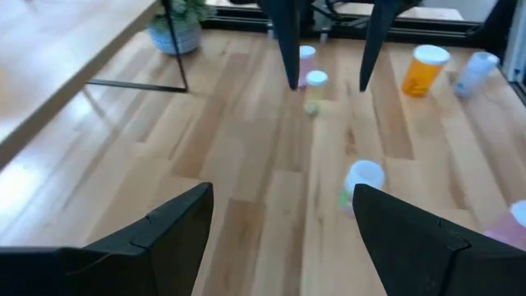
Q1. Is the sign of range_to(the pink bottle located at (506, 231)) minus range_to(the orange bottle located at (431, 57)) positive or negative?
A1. negative

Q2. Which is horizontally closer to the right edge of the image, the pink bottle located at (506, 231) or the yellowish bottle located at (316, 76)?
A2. the pink bottle

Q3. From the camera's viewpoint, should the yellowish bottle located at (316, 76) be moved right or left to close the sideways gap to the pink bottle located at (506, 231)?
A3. right

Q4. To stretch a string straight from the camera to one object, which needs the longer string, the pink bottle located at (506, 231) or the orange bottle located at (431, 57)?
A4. the orange bottle

